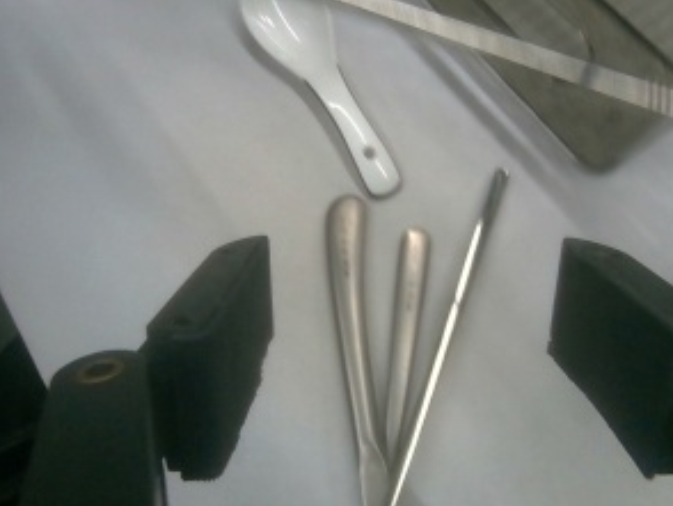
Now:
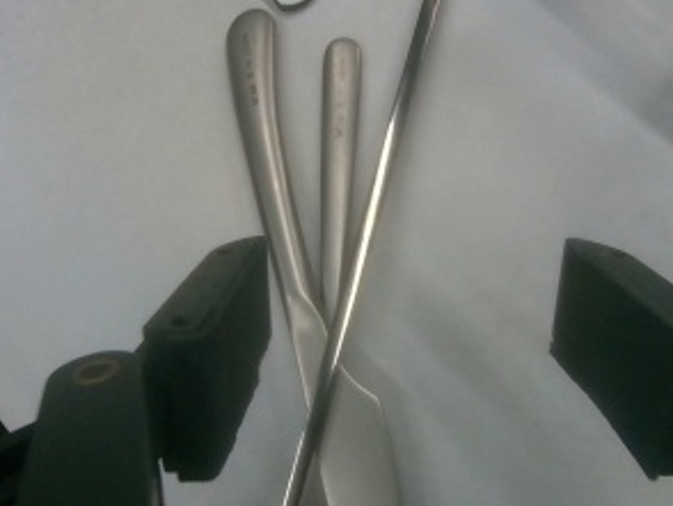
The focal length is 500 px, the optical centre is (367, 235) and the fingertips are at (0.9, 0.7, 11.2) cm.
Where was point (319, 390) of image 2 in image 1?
out of view
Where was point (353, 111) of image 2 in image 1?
[421, 290]
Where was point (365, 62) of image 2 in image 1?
[432, 250]
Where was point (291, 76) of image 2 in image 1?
[374, 253]
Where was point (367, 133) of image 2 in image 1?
[429, 309]
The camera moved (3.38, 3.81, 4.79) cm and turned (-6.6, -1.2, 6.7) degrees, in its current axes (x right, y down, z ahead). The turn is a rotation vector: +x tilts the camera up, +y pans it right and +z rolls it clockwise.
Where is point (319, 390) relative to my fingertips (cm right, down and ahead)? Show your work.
Match in image 1: out of view, so can't triangulate
Estimated depth ≈ 15.1 cm
Right of the camera = (x − centre x) × depth ÷ focal length = (319 − 367) × 15.1 ÷ 500 = -1.4 cm
Down from the camera = (y − centre y) × depth ÷ focal length = (390 − 235) × 15.1 ÷ 500 = 4.7 cm
From the fingertips = (right, down, depth) − fingertips = (-1.4, 4.7, 15.1) − (0.9, 0.7, 11.2) = (-2.3, 4.0, 3.9) cm
Is that point where the fingertips would close? no
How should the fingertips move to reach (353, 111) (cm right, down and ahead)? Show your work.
Match in image 1: (421, 290)
Lens distortion: small
Without the rotation = (421, 290) rotated by (6.6, 1.2, -6.7) degrees = (434, 225)
Parallax in y = 225 − 111 = 114 px
Pixels from centre = 225 − 235 = -10 px
Depth = (focal length × move down − pixels from centre × move ahead) ÷ parallax = (500 × 3.81 − (-10) × 4.79) ÷ 114 = (1905 − (-47.9)) ÷ 114 = 1952.9 ÷ 114 = 17.1 cm
Right of the camera = (x − centre x) × depth ÷ focal length = (353 − 367) × 17.1 ÷ 500 = -0.5 cm
Down from the camera = (y − centre y) × depth ÷ focal length = (111 − 235) × 17.1 ÷ 500 = -4.2 cm
From the fingertips = (right, down, depth) − fingertips = (-0.5, -4.2, 17.1) − (0.9, 0.7, 11.2) = (-1.4, -4.9, 5.9) cm
Is that point where the fingertips would close? no
